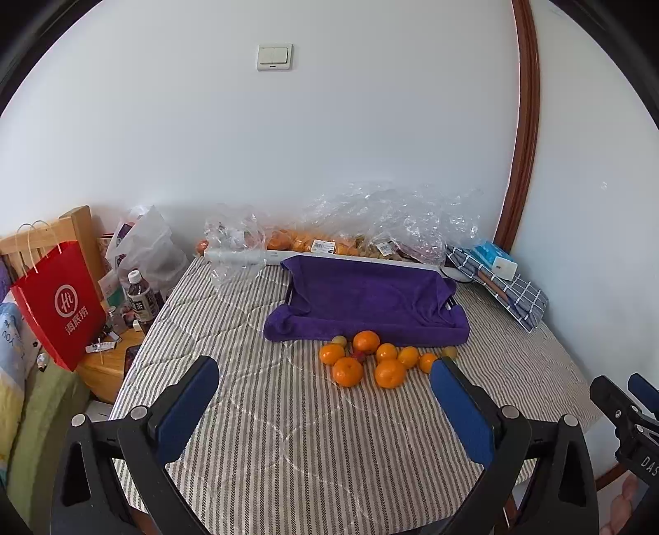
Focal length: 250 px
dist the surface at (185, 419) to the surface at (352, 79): 723 mm
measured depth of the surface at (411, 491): 203 mm
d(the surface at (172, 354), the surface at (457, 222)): 632 mm
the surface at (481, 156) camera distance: 609 mm
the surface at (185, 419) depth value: 72 mm
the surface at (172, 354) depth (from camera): 333 mm
